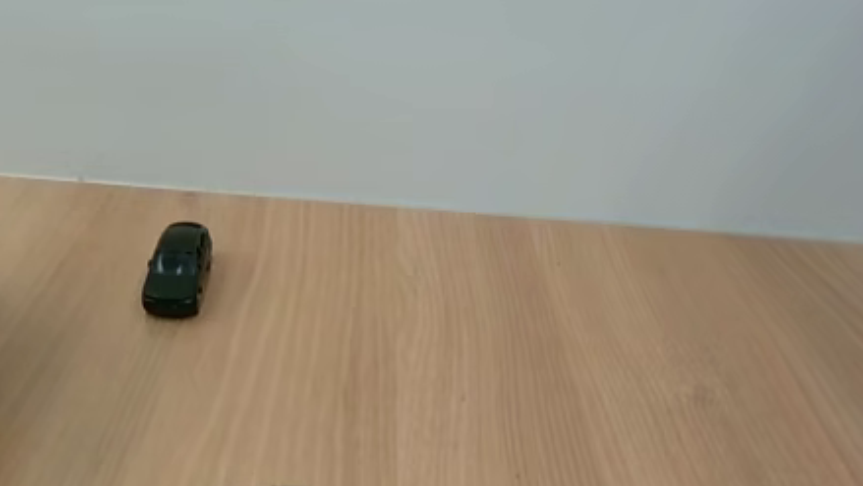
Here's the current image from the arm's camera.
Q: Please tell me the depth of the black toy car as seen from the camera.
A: 36.8 centimetres
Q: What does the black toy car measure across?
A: 3.1 centimetres
